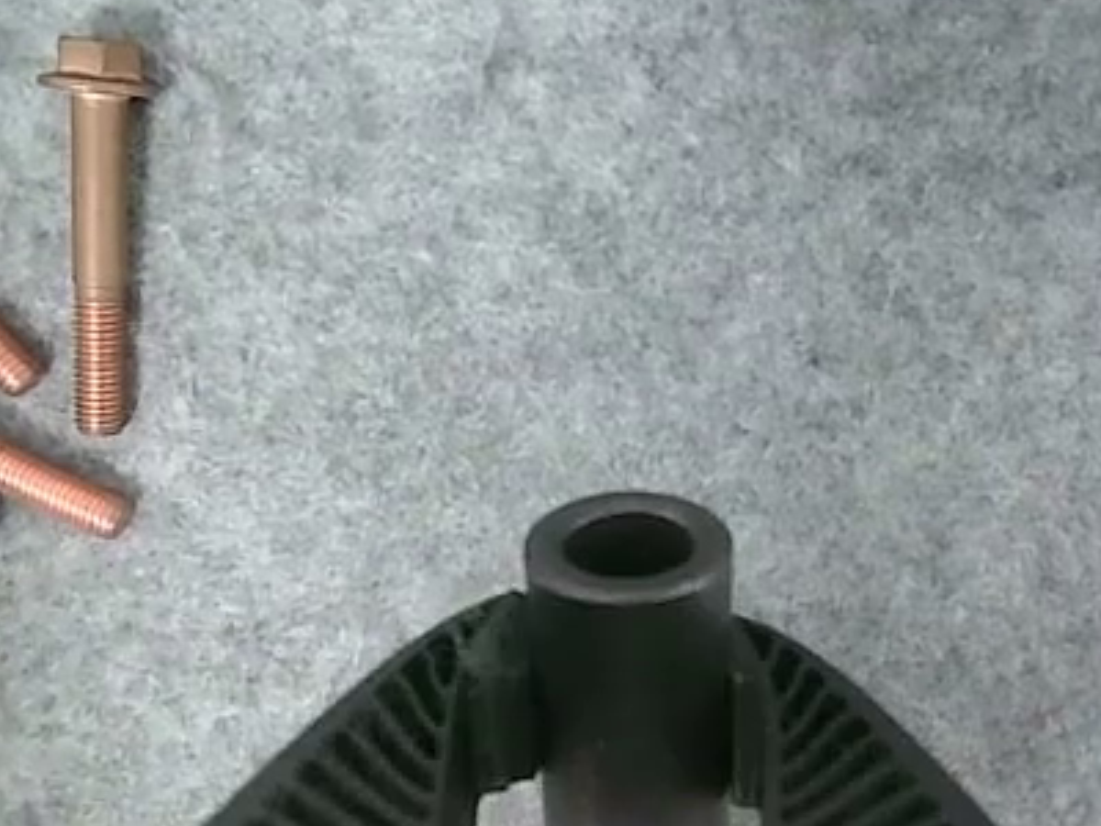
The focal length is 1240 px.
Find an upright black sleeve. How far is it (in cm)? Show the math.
Location: (631, 744)
Edge pixels: (535, 697), (728, 697)
Size in the image = 728 - 535 = 193 px
Physical size: about 1.9 cm
Distance = focal length * physical size / size in the image = 1240 * 1.9 / 193 = 12.2 cm
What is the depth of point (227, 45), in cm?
23.9
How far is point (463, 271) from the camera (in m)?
0.244
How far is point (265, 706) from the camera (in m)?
0.260
